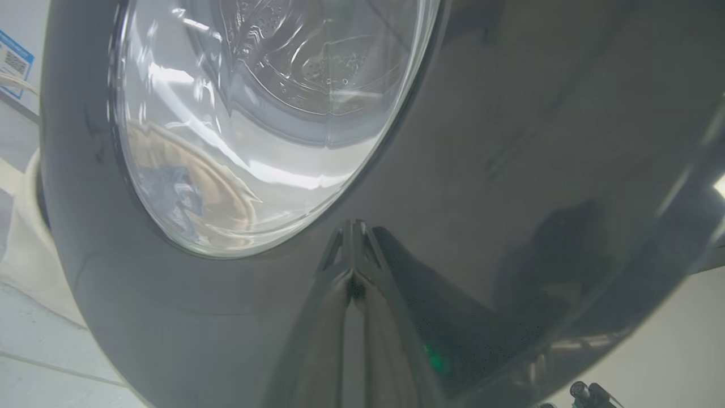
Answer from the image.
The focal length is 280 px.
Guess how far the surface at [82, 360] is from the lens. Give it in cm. 39.1 cm
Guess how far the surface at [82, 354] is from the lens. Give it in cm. 39.3 cm
